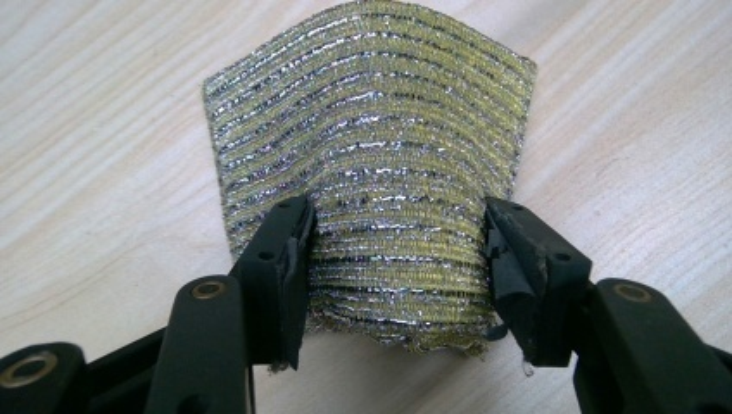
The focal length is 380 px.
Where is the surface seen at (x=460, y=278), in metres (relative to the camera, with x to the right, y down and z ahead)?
(0.021, 0.016, 0.083)

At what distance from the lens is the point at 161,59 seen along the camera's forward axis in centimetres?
14.5

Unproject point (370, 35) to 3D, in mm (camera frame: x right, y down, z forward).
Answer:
(1, -43, 93)

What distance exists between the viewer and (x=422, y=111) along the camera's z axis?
0.298 ft

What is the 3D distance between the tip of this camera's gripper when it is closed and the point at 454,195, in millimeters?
30

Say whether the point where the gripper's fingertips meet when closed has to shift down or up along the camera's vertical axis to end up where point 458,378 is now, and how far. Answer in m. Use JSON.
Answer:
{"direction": "down", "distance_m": 0.046}

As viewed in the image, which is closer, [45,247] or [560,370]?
[560,370]

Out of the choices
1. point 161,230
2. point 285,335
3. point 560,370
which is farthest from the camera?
point 161,230

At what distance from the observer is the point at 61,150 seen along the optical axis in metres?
0.144

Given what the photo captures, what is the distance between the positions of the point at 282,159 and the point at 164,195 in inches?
2.40

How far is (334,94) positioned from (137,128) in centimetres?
9.2

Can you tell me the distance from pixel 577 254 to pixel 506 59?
6.1cm

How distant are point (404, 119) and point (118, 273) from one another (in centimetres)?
11.7

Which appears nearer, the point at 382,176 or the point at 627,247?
the point at 382,176

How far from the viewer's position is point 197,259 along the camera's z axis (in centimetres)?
13.2

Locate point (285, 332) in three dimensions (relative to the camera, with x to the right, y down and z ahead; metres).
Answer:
(-0.016, 0.025, 0.074)

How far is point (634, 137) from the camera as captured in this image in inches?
4.83

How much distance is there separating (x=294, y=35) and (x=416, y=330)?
3.28 inches

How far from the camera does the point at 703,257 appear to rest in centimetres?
11.5

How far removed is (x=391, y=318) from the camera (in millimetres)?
79

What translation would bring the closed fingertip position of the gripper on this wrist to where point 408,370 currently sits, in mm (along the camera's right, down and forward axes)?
(4, 44, 6)

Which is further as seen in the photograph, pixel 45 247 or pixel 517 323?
pixel 45 247

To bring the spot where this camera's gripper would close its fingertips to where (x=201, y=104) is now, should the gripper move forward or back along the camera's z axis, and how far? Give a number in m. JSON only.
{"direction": "forward", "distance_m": 0.027}

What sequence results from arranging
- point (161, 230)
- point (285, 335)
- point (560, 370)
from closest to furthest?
point (285, 335) < point (560, 370) < point (161, 230)

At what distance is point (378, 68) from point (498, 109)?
35 mm

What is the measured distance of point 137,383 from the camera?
65 mm

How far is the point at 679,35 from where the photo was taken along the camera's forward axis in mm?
126
